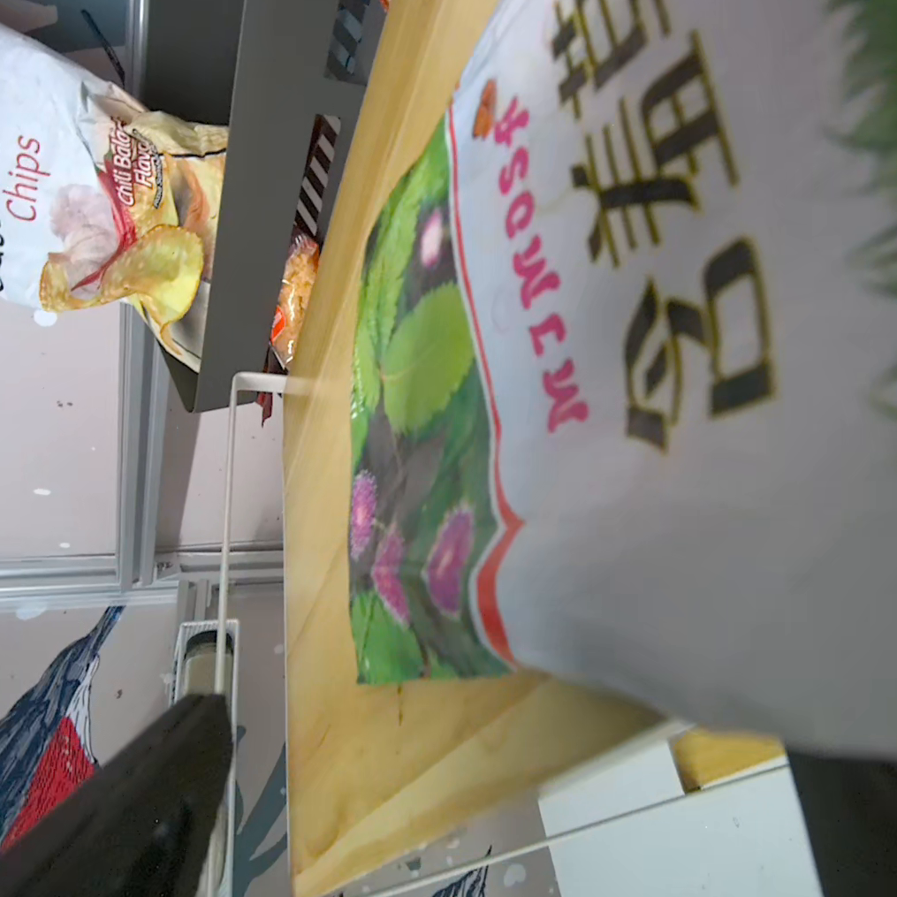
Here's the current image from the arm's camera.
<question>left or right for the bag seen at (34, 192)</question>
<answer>That's left.</answer>
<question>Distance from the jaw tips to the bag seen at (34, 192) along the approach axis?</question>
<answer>It's 24.7 cm.</answer>
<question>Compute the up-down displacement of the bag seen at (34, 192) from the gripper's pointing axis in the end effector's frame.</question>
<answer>Shift 3.4 cm up to line up.</answer>
